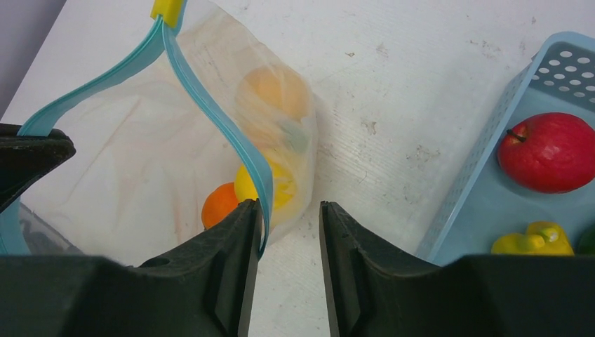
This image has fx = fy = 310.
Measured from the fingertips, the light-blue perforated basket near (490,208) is two hundred eighty-five millimetres away.
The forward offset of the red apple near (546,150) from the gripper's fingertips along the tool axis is one hundred millimetres.
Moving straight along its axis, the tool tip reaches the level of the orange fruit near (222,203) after one hundred two millimetres.
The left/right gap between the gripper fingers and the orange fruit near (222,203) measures seventy-six millimetres to the left.
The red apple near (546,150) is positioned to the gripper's right.
